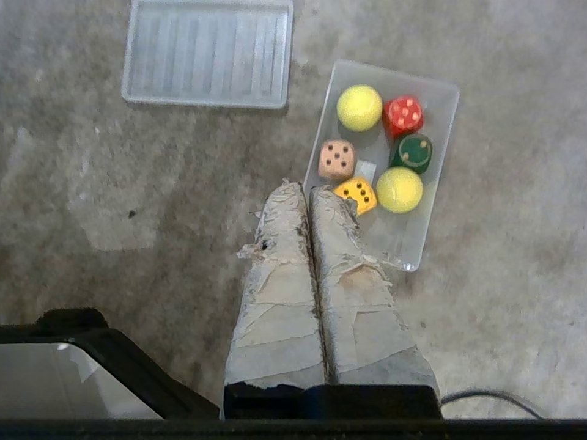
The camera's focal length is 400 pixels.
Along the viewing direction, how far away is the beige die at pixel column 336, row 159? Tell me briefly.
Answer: Around 57.8 centimetres.
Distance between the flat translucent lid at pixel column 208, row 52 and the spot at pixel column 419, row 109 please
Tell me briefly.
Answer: 35.4 centimetres
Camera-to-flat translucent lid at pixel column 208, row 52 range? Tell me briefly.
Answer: It's about 65.1 centimetres away.
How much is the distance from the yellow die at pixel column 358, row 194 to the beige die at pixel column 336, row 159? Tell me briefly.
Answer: 6.1 centimetres
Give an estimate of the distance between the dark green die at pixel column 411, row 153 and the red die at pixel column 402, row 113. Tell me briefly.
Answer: The distance is about 6.1 centimetres.
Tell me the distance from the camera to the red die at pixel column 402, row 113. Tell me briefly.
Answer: Roughly 58.0 centimetres from the viewpoint.
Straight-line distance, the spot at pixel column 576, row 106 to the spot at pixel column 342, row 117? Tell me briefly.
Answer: Around 37.8 centimetres.
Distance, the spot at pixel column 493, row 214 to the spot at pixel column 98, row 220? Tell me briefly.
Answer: approx 63.4 centimetres
